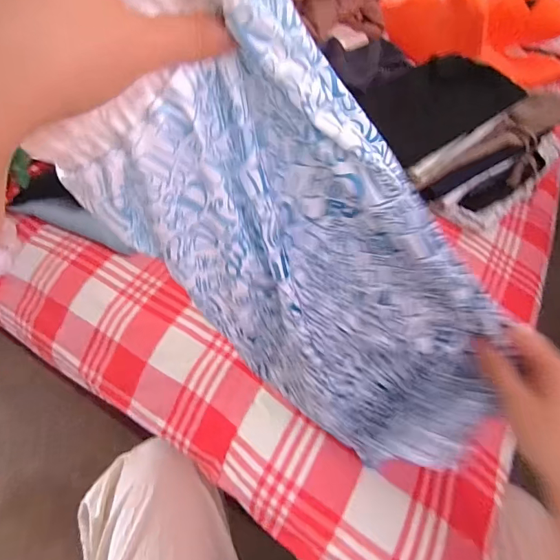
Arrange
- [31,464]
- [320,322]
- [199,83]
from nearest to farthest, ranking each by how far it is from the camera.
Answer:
[199,83] → [320,322] → [31,464]

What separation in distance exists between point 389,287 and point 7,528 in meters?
0.94

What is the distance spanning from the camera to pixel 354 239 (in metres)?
0.31

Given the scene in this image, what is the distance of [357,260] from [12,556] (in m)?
0.95

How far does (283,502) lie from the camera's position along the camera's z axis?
460 mm

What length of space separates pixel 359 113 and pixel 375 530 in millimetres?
392

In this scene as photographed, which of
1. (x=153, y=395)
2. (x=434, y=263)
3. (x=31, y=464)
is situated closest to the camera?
(x=434, y=263)

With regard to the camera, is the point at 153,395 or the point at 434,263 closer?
the point at 434,263

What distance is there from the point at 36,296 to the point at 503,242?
724 millimetres

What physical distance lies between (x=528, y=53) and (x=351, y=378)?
45.14 inches

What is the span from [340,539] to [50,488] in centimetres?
74.5

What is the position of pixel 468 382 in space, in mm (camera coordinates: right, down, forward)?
(169, 90, 394)

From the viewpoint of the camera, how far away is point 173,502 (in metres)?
0.52

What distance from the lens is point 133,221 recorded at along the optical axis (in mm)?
242

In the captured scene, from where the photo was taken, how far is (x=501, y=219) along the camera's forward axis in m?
0.72

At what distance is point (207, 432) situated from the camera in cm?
51.0

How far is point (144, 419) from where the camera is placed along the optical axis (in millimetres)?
543

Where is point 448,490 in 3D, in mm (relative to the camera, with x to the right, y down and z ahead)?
(176, 217, 470)

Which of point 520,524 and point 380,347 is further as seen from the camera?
point 520,524

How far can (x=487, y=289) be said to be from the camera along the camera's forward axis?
0.63 metres

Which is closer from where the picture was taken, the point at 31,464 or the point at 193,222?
the point at 193,222

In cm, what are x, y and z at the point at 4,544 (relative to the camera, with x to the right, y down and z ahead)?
(-53.0, 50.2, 85.8)

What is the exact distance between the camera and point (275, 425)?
1.580 ft
